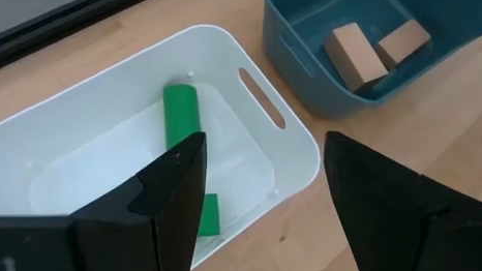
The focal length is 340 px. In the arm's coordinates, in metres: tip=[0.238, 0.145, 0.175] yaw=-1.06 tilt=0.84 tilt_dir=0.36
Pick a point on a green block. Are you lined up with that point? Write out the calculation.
Green block: at (210, 222)
Spot straight below the gripper: (213, 216)
Error right in the picture ≈ -0.002 m
Error up in the picture ≈ -0.004 m
Picture right, in the arm's axes = (cos(yaw), sin(yaw)) = (cos(-1.06), sin(-1.06)) = (0.489, -0.872)
Picture up, in the arm's axes = (-sin(yaw), cos(yaw)) = (0.872, 0.489)
Move = error right * picture right + error up * picture up = -0.002 * (0.489, -0.872) + (-0.004) * (0.872, 0.489) = (-0.004, 0.000) m
Target = tip + move = (0.238, 0.145) + (-0.004, 0.000) = (0.234, 0.145) m
Distance to move = sqrt((-0.004)^2 + 0.000^2) = 0.004 m
Lined up (within 0.02 m)? 0.004 < 0.02, so yes
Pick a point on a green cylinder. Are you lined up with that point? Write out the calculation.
Green cylinder: at (180, 93)
Spot straight below the gripper: (213, 216)
Error right in the picture ≈ -0.031 m
Error up in the picture ≈ 0.101 m
Picture right, in the arm's axes = (cos(yaw), sin(yaw)) = (cos(-1.06), sin(-1.06)) = (0.489, -0.872)
Picture up, in the arm's axes = (-sin(yaw), cos(yaw)) = (0.872, 0.489)
Move = error right * picture right + error up * picture up = -0.031 * (0.489, -0.872) + 0.101 * (0.872, 0.489) = (0.073, 0.076) m
Target = tip + move = (0.238, 0.145) + (0.073, 0.076) = (0.311, 0.221) m
Distance to move = sqrt(0.073^2 + 0.076^2) = 0.105 m
Lined up (within 0.02 m)? 0.105 >= 0.02, so no
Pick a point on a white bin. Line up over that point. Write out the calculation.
White bin: at (49, 158)
Spot straight below the gripper: (213, 216)
Error right in the picture ≈ -0.131 m
Error up in the picture ≈ 0.044 m
Picture right, in the arm's axes = (cos(yaw), sin(yaw)) = (cos(-1.06), sin(-1.06)) = (0.489, -0.872)
Picture up, in the arm's axes = (-sin(yaw), cos(yaw)) = (0.872, 0.489)
Move = error right * picture right + error up * picture up = -0.131 * (0.489, -0.872) + 0.044 * (0.872, 0.489) = (-0.026, 0.136) m
Target = tip + move = (0.238, 0.145) + (-0.026, 0.136) = (0.212, 0.281) m
Distance to move = sqrt((-0.026)^2 + 0.136^2) = 0.138 m
Lined up already (within 0.02 m)? 0.138 >= 0.02, so no
